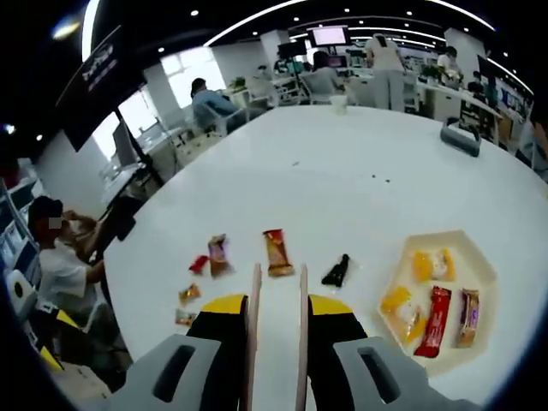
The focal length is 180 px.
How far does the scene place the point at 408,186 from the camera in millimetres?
303

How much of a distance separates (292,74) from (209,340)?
408.6cm

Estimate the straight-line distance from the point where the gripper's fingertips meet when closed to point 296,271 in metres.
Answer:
0.131

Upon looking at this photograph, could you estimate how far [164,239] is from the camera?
1.263ft

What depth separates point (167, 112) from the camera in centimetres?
339.0

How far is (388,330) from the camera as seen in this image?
0.155 m

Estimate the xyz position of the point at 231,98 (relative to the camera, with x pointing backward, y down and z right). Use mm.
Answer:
(-3019, -2270, -895)

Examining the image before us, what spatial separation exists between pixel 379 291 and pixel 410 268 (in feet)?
0.176

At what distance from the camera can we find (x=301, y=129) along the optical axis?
61.8 cm

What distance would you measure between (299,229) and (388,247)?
15.1 centimetres

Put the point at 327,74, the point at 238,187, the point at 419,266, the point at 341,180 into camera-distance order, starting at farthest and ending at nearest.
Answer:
the point at 327,74 → the point at 238,187 → the point at 341,180 → the point at 419,266

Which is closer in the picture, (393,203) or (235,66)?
(393,203)

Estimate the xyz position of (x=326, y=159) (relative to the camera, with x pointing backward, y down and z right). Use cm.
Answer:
(-43.5, -13.3, 12.7)

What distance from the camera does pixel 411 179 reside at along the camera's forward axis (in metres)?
0.312

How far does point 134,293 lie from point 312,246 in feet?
1.323

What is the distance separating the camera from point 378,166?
369 mm

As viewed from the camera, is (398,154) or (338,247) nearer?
(338,247)

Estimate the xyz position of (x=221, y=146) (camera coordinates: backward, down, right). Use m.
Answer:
(-0.715, -0.278, -0.236)

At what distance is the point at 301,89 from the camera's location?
1947 mm

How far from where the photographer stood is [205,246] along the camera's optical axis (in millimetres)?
334

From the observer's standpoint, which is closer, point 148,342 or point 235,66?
point 148,342

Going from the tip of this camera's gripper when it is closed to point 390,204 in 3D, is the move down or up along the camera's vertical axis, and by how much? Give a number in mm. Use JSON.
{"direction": "up", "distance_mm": 70}

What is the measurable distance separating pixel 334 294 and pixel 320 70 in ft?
6.806

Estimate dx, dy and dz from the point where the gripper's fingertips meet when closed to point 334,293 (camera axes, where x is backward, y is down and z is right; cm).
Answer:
(-8.7, 5.2, 6.5)

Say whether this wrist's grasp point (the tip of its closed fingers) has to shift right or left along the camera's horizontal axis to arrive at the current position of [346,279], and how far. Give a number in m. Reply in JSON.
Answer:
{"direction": "right", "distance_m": 0.084}

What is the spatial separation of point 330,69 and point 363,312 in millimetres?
2094

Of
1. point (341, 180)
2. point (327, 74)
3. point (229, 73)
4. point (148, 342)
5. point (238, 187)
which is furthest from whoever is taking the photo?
point (229, 73)
